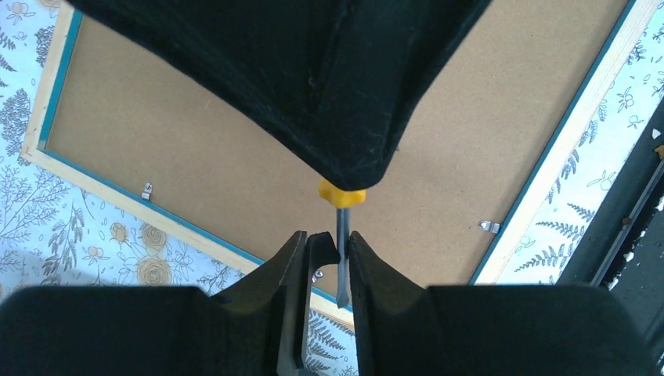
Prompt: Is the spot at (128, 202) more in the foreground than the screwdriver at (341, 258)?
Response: Nope

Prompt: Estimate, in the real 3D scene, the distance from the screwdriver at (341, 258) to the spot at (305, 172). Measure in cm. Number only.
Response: 15.3

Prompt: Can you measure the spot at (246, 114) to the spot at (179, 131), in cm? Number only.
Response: 26.8

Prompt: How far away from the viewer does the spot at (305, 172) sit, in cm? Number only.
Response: 28.6

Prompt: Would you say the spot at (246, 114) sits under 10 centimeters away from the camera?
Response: Yep

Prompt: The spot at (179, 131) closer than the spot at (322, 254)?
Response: Nope

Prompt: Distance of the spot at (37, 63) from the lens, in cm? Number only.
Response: 32.4

